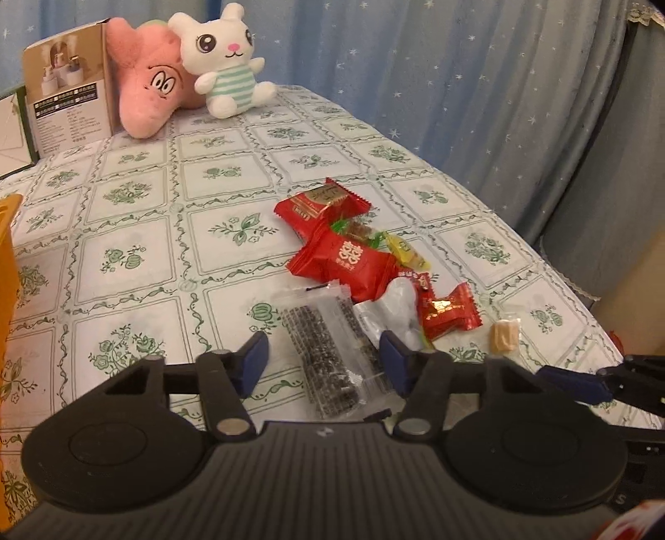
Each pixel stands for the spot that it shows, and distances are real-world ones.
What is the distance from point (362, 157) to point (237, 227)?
0.623 feet

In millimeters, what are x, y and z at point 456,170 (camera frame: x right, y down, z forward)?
(456, -316, 969)

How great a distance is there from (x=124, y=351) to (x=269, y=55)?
0.621 meters

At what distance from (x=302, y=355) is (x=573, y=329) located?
24.3 centimetres

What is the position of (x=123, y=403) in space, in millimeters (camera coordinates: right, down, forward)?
(-50, 35, 59)

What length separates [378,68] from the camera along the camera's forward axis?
0.658 m

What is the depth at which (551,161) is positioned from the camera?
0.835m

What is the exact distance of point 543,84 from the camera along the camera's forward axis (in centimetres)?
66.9

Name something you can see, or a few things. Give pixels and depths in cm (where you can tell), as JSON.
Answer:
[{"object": "brown carton", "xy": [69, 83]}, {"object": "white pouch", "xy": [399, 310], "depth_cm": 17.7}, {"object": "white plush rabbit", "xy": [229, 62], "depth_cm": 35.6}, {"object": "pink plush star", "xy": [150, 92], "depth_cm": 33.0}, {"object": "small red candy", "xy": [447, 312], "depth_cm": 19.0}, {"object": "flowered tablecloth", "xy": [137, 258], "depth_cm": 20.6}]

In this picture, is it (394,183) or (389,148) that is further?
(389,148)

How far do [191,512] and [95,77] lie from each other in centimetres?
49.2

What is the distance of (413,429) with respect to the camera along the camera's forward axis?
0.058 meters

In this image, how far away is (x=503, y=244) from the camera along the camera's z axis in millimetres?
281

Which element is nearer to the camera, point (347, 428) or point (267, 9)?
point (347, 428)

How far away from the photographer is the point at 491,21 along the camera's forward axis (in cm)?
56.4

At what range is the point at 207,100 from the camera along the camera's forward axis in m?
0.379

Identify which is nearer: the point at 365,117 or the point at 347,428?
the point at 347,428

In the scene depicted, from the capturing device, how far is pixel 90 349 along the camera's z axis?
0.149 metres
